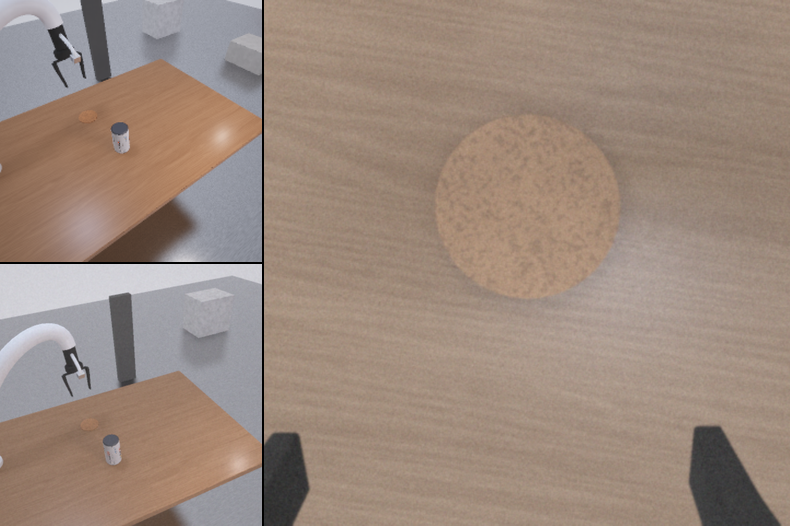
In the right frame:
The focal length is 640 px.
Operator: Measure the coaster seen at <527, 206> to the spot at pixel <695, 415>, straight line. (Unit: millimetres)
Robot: Close to 143mm.
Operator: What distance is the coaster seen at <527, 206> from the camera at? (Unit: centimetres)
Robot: That's 30.8cm.
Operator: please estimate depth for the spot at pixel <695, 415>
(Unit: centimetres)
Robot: Looks like 33.6cm.
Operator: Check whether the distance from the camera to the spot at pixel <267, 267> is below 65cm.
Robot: yes
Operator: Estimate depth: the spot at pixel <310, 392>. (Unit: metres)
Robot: It's 0.339m away.
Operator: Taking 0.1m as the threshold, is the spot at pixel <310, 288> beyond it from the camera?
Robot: yes
